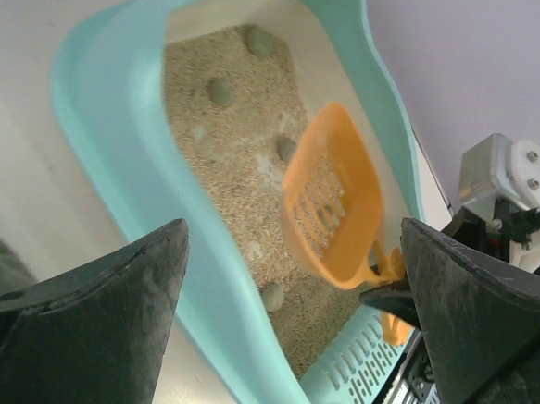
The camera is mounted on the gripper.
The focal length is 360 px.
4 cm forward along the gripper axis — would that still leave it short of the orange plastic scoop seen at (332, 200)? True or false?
true
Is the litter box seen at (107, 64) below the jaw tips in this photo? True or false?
false
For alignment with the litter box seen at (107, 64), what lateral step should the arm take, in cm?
12.0 cm left
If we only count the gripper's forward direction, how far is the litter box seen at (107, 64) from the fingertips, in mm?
around 125 mm
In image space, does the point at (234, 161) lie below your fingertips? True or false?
false
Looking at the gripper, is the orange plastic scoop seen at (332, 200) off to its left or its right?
right
